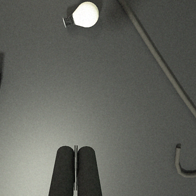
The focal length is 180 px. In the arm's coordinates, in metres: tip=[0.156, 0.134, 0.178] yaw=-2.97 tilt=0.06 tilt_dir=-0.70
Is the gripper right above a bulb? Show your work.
Bulb: pixel (83, 15)
Spot straight below the gripper: (80, 107)
Offset right in the image: about 0.002 m
Offset up in the image: about 0.107 m
Image right, in the arm's axes = (cos(yaw), sin(yaw)) = (cos(-2.97), sin(-2.97)) = (-0.985, -0.171)
Image up, in the arm's axes = (-sin(yaw), cos(yaw)) = (0.171, -0.985)
Move = offset right * image right + offset up * image up = 0.002 * (-0.985, -0.171) + 0.107 * (0.171, -0.985) = (0.016, -0.106) m
Goal = tip + move = (0.156, 0.134) + (0.016, -0.106) = (0.172, 0.028) m
Length of the move = sqrt(0.016^2 + (-0.106)^2) = 0.107 m
Lined up (within 0.02 m)? 0.107 >= 0.02, so no
